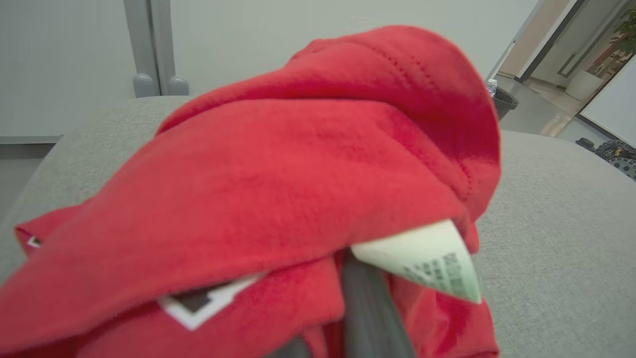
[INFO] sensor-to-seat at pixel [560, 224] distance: 26.6 cm.
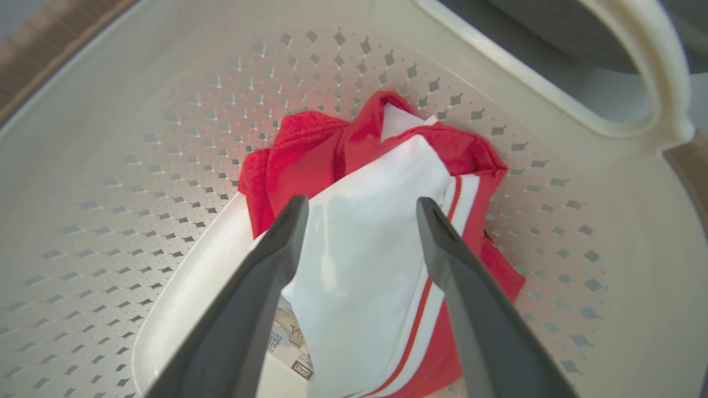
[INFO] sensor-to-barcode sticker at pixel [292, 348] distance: 20.7 cm.
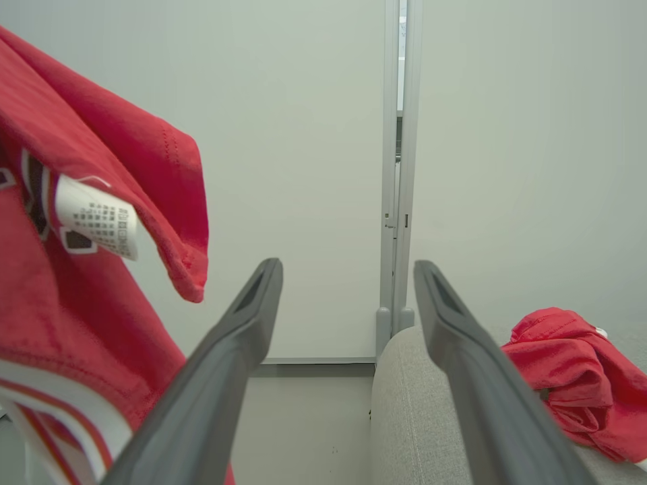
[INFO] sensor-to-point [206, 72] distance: 78.4 cm.
